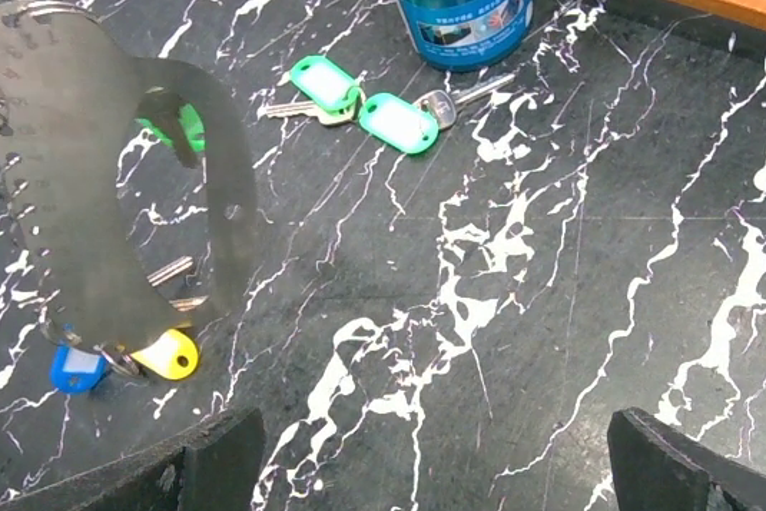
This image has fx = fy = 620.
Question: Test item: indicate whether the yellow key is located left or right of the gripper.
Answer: Confirmed: left.

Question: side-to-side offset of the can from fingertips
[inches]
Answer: I'd say 0.4 in to the right.

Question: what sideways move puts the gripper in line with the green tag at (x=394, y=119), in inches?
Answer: Something like 1.0 in to the left.

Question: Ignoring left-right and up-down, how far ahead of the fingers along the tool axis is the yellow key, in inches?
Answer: About 3.9 in along the axis.

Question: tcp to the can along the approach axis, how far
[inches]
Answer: Roughly 8.4 in.

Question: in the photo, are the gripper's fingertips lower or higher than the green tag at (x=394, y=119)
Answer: The gripper's fingertips are lower in the photo.

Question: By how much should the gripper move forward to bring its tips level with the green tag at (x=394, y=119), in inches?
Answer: Roughly 7.9 in ahead of the tips.

